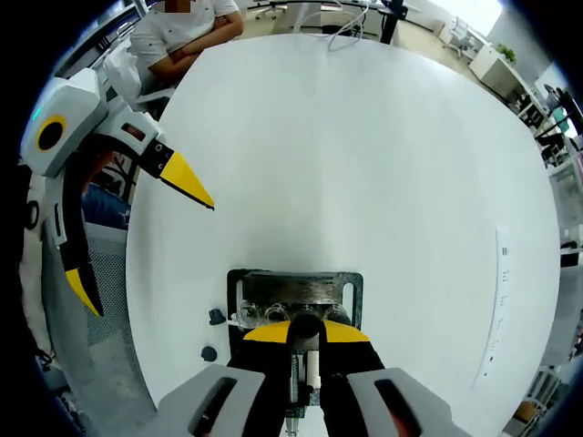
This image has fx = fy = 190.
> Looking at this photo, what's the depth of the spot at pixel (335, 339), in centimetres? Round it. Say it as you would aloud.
Eight centimetres.
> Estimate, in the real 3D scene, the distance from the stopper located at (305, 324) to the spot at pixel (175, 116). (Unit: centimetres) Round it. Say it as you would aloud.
Thirty-five centimetres.
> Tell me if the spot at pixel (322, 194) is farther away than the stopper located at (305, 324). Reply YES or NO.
YES.
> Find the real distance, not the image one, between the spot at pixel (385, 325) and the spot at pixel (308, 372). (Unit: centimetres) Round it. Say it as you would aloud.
Ten centimetres.
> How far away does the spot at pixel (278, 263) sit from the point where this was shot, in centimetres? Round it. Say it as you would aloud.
Nineteen centimetres.
